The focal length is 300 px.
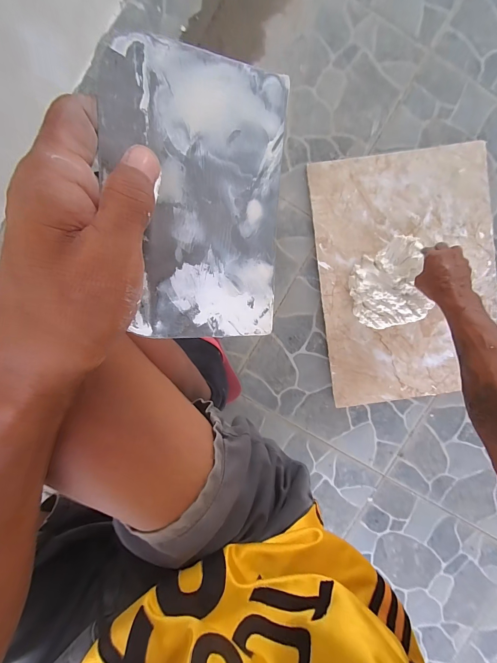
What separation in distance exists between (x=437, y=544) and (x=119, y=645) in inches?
29.14

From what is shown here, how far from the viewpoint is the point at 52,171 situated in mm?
121

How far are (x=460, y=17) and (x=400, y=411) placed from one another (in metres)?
0.795

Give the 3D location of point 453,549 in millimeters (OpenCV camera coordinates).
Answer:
(472, 500, 688)

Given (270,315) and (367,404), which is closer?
(270,315)

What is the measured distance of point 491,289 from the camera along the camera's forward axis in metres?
0.611

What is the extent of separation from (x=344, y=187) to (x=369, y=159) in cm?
7.3

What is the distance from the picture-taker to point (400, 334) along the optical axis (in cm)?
61.9

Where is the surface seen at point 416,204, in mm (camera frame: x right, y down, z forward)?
(338, -255, 602)

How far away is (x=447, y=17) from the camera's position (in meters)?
0.585

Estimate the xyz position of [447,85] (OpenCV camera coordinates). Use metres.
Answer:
(0.394, -0.488, 0.594)

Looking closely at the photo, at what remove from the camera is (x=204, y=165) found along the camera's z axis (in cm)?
16.0

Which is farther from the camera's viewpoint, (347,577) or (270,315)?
(347,577)

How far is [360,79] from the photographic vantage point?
589mm

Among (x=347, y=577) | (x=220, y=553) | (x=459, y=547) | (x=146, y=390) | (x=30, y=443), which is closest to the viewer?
(x=30, y=443)

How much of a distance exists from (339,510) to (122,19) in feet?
3.512

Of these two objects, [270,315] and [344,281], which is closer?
[270,315]

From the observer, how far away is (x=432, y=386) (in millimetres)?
630

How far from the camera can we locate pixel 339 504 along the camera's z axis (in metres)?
0.659

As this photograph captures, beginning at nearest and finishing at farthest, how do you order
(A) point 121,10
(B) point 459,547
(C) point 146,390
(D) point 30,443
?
(D) point 30,443
(C) point 146,390
(A) point 121,10
(B) point 459,547

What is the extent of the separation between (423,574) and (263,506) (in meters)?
0.654

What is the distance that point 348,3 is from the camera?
0.584 metres

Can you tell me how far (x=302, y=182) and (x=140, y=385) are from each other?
54.3 centimetres
